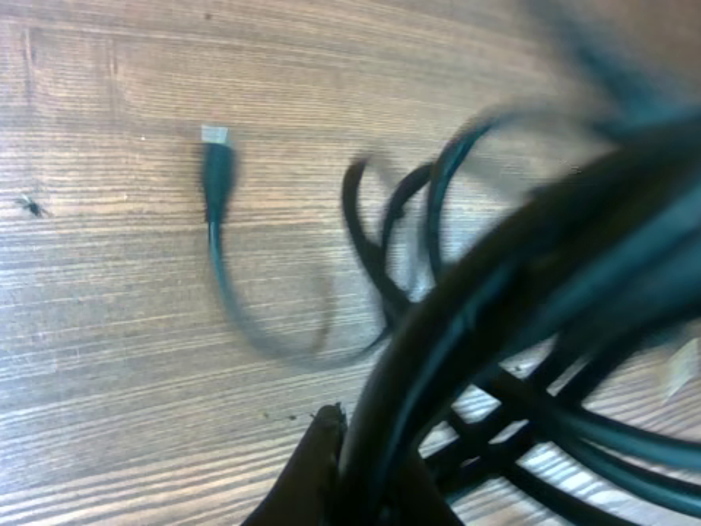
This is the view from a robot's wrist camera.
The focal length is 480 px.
Prompt: Camera-wise, the spot at pixel [527, 174] or the spot at pixel [406, 108], which is closer?
Response: the spot at pixel [406, 108]

Prompt: Can you estimate how far the spot at pixel [527, 174] is from the spot at pixel [16, 92]?
Response: 34.6 centimetres

Prompt: what is distance of the spot at pixel [414, 225] to the camera
Response: 33.1 centimetres

Prompt: Nearer to camera: the spot at pixel [376, 27], or the spot at pixel [16, 92]?
Response: the spot at pixel [16, 92]

Prompt: Compute the depth of the spot at pixel [698, 351] in camera coordinates.
Response: 49.4 centimetres

Prompt: Under 11 centimetres from the camera, the spot at pixel [126, 307]? Return a boolean.
Response: false

